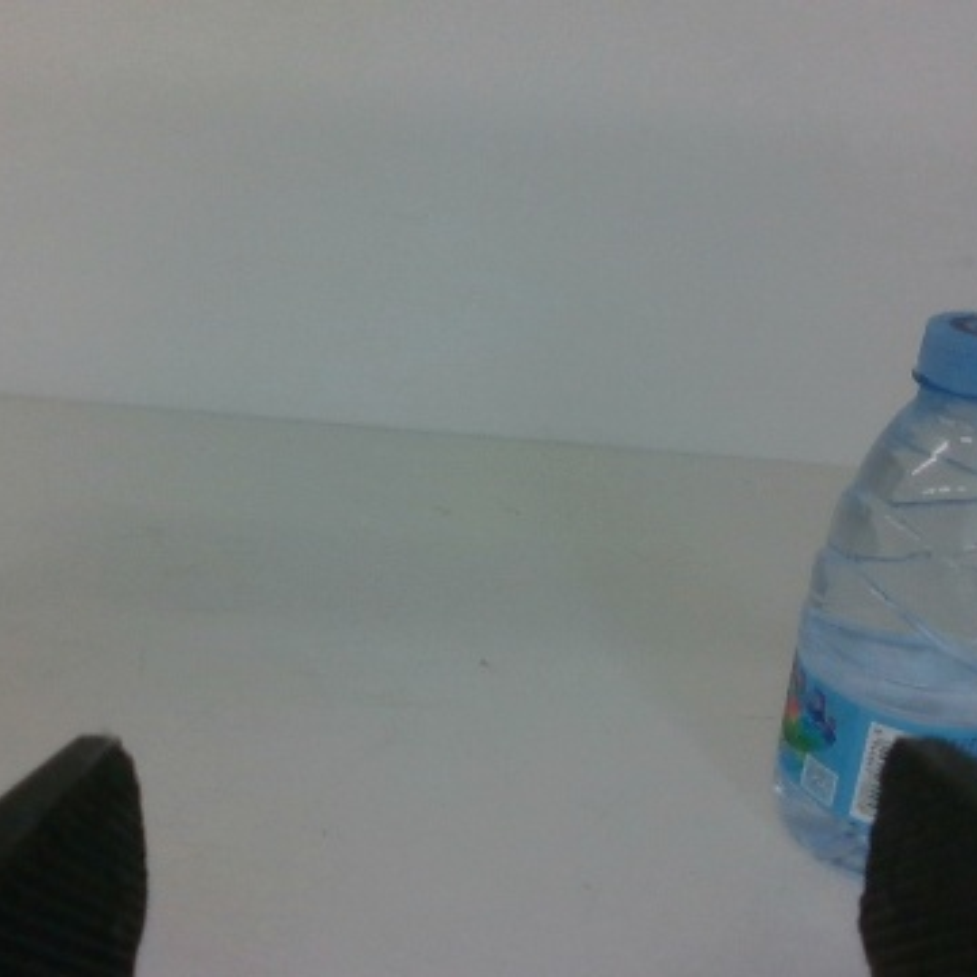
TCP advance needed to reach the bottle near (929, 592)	7.5 inches.
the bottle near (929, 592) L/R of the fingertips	Right.
